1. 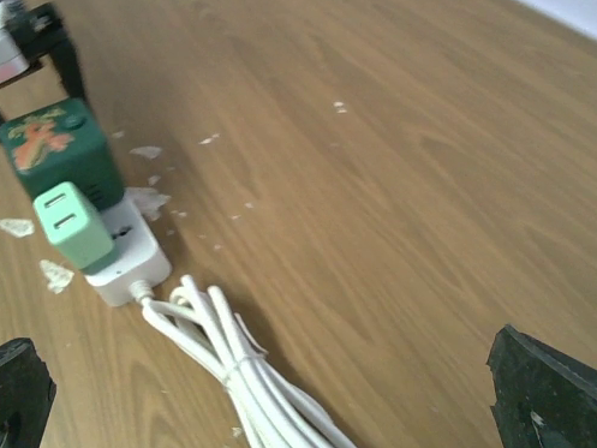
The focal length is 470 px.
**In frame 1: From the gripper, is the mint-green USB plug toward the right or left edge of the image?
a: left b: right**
a

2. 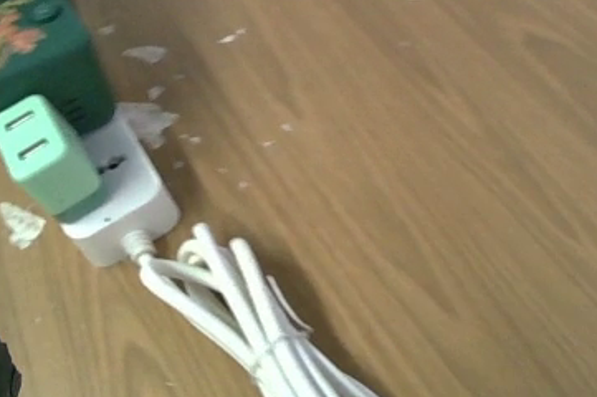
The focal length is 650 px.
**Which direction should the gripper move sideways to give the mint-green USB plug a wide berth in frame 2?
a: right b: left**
a

